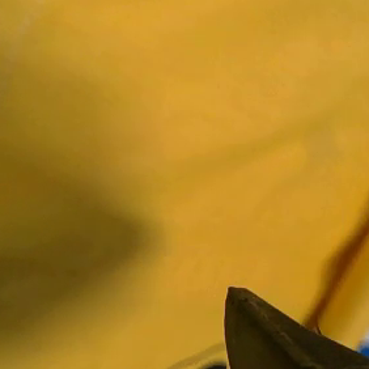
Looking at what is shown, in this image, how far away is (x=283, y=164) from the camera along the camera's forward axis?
0.198 metres

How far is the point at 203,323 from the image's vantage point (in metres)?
0.231

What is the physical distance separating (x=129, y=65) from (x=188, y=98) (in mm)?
25

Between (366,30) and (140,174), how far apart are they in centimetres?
9.1

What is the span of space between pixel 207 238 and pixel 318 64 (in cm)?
7.0

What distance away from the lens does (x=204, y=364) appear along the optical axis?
25.7cm

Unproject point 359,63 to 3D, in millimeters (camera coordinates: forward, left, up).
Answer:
(191, -59, 41)

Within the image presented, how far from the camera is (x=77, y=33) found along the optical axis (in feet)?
0.389

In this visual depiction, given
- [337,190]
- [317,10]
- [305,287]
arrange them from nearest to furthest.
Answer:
1. [317,10]
2. [337,190]
3. [305,287]

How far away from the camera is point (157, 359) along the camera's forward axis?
0.737 ft

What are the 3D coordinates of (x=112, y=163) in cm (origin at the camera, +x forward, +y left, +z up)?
(14.6, 2.1, 0.6)

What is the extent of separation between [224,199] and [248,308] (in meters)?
0.070

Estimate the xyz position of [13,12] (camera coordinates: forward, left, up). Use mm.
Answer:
(107, 36, 36)

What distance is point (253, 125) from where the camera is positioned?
17.5 cm

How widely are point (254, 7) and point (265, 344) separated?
0.297 ft

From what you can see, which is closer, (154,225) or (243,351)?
(243,351)

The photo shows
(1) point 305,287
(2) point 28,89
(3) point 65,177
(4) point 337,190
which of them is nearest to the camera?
(2) point 28,89

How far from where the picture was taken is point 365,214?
0.827 ft

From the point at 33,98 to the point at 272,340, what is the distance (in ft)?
0.249

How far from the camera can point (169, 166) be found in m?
0.162

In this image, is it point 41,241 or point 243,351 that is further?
point 41,241

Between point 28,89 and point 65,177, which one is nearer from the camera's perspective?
point 28,89

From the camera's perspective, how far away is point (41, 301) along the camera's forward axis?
0.159 m
